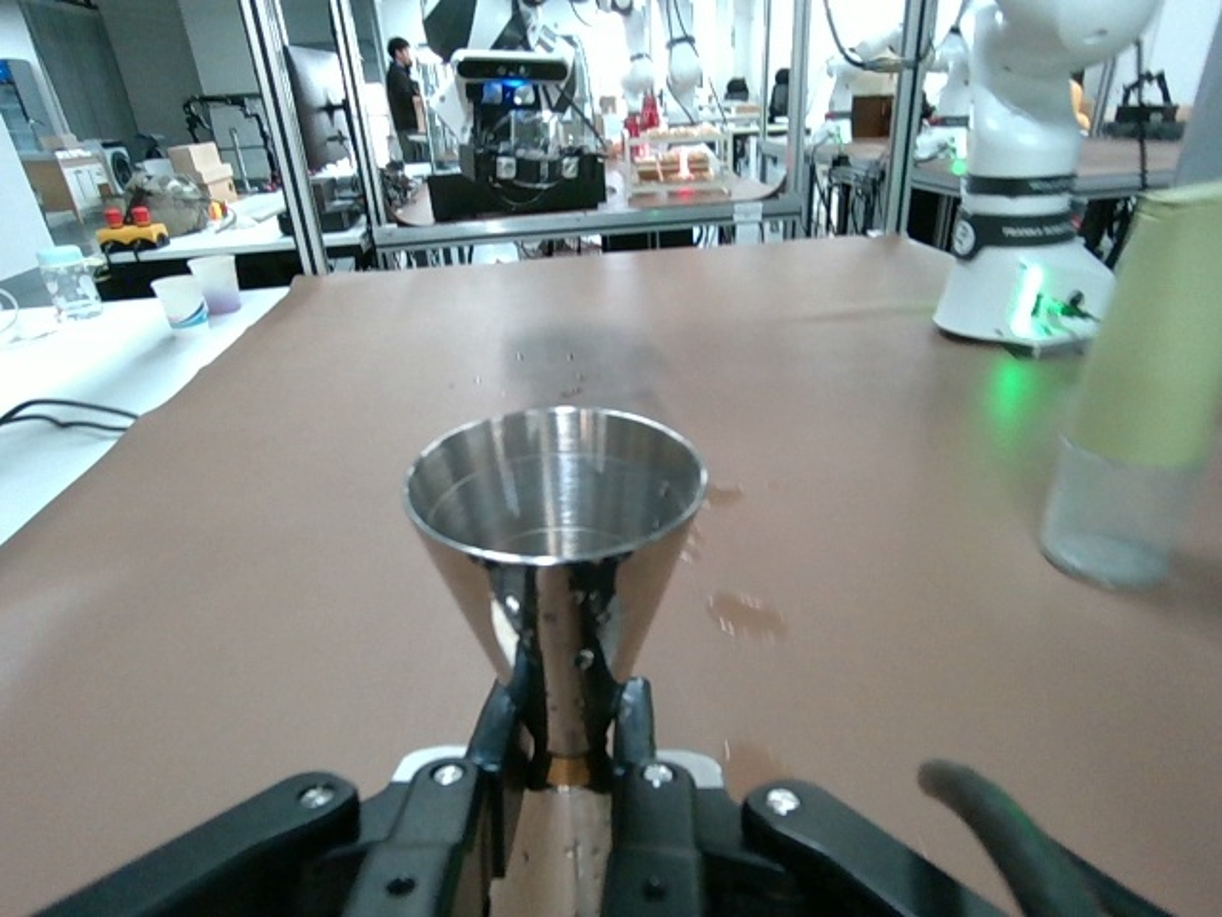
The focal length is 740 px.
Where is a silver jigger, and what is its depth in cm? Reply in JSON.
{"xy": [554, 514], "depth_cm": 14.0}
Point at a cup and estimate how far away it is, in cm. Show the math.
Pixel: (180, 295)
Edge pixels: (173, 278), (190, 329)
Size in the image = sqrt((190 - 173)**2 + (329 - 278)**2) = 54 px
Real size ~ 7.8 cm
Distance from the camera = focal length * real size / size in the image = 740 * 7.8 / 54 = 106.9 cm
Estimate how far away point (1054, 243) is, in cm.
83.2
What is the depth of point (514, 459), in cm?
13.7
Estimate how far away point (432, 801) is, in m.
0.112
